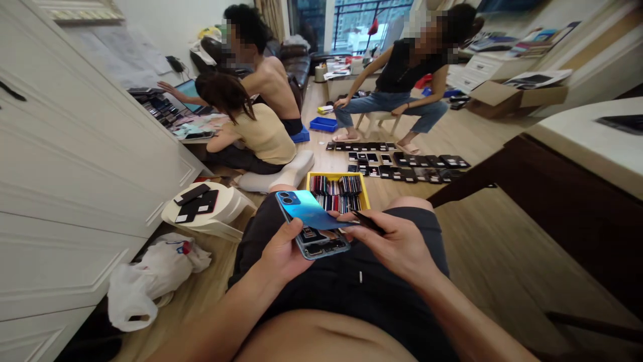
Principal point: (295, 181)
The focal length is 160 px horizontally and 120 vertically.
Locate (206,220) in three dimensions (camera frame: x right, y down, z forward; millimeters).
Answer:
(-376, 219, 660)

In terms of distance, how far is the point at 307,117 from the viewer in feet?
6.024

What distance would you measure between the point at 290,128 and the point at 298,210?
4.113 ft

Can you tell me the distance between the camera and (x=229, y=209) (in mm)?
723

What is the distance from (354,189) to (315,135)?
0.957 meters

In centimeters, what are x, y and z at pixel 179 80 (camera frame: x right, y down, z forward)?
(-92.3, -105.6, 124.0)

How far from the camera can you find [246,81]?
39.54 inches

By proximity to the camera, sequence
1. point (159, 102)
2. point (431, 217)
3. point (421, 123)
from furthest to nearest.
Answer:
point (421, 123), point (159, 102), point (431, 217)

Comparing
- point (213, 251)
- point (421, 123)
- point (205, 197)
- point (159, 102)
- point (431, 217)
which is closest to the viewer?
point (431, 217)

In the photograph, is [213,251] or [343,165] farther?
[343,165]

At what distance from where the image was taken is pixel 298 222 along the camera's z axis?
0.206 metres

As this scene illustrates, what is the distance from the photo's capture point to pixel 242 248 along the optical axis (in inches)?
16.29

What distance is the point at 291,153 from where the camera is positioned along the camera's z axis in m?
1.041

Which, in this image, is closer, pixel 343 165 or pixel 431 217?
pixel 431 217

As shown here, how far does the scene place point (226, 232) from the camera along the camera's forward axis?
0.710 meters

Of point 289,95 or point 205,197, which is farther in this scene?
point 289,95

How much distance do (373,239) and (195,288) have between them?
1.034m

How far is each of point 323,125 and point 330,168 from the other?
2.268 feet

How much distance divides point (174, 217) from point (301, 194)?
658 mm

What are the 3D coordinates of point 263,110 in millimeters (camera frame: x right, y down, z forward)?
(-175, -518, 870)

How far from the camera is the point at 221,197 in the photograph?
0.725 m

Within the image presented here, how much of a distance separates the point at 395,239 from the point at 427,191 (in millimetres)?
1167

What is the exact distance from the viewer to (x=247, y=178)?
1122mm
